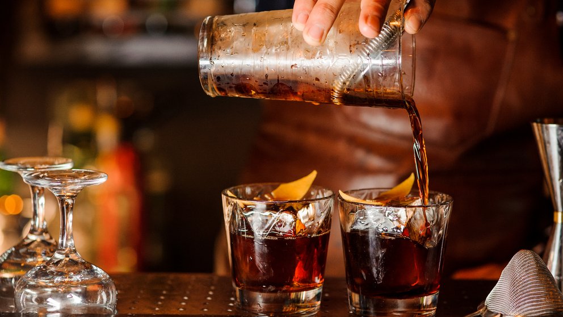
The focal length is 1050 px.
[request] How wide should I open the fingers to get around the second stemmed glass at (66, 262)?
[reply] 64 mm.
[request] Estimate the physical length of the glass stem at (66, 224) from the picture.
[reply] 44 mm.
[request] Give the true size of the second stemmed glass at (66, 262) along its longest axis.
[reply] 106 mm.
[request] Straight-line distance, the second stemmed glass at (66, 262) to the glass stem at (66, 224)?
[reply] 29 mm.
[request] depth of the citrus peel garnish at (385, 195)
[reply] 843 mm.
